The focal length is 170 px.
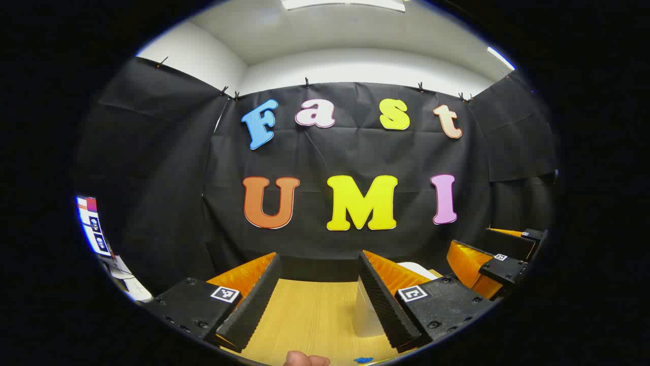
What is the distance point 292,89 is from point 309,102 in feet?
0.557

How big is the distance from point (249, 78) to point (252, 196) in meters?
1.200

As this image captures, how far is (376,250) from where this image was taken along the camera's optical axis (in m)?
0.718

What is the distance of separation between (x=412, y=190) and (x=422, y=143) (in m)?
0.305

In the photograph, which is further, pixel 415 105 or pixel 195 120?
pixel 415 105

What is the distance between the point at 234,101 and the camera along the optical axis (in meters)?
0.809

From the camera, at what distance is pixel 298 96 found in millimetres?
792

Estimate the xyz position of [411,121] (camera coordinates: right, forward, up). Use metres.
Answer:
(0.509, 0.772, 0.424)

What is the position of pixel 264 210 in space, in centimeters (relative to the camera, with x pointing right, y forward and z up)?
(-27.9, 73.0, -12.9)

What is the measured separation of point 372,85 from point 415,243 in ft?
3.411

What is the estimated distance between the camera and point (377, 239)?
28.51 inches

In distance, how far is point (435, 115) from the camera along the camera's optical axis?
28.66 inches

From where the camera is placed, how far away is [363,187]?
2.440 ft

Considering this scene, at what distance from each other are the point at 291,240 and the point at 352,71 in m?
1.290

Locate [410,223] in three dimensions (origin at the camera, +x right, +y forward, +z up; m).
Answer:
(0.431, 0.704, -0.208)

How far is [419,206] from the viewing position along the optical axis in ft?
2.303

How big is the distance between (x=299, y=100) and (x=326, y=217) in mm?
719

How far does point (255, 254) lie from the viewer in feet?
2.323

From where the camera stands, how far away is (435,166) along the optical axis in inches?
27.71
